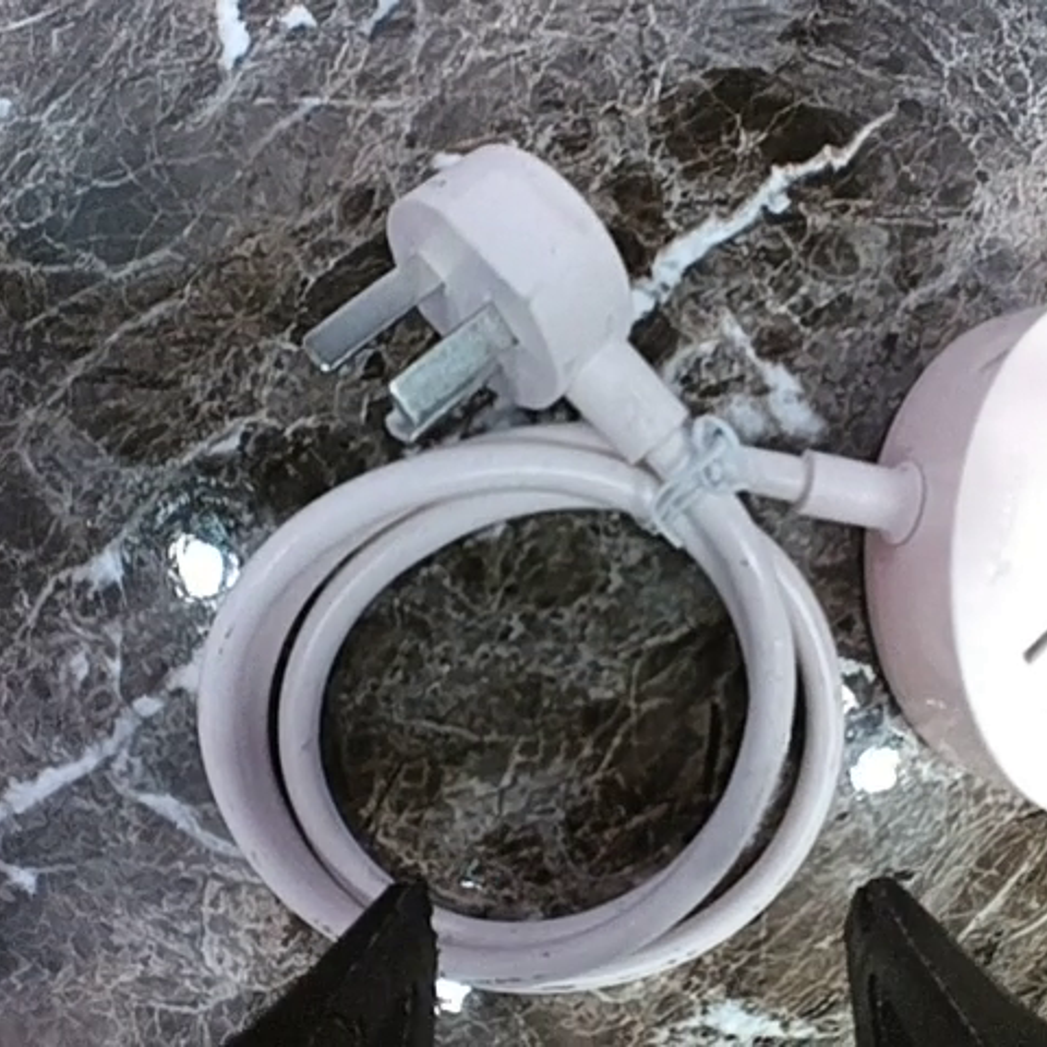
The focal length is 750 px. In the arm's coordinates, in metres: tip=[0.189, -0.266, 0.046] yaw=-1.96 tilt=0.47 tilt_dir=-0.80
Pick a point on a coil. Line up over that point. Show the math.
Coil: pixel (611, 936)
Going straight down, the gripper lands at: (612, 832)
Error right in the image: about -0.002 m
Error up in the image: about -0.016 m
Image right, in the arm's axes = (cos(yaw), sin(yaw)) = (cos(-1.96), sin(-1.96)) = (-0.379, -0.925)
Image up, in the arm's axes = (-sin(yaw), cos(yaw)) = (0.925, -0.379)
Move = error right * image right + error up * image up = -0.002 * (-0.379, -0.925) + (-0.016) * (0.925, -0.379) = (-0.014, 0.008) m
Target = tip + move = (0.189, -0.266) + (-0.014, 0.008) = (0.175, -0.258) m
Length of the move = sqrt((-0.014)^2 + 0.008^2) = 0.016 m
Already lined up (within 0.02 m)? 0.016 < 0.02, so yes
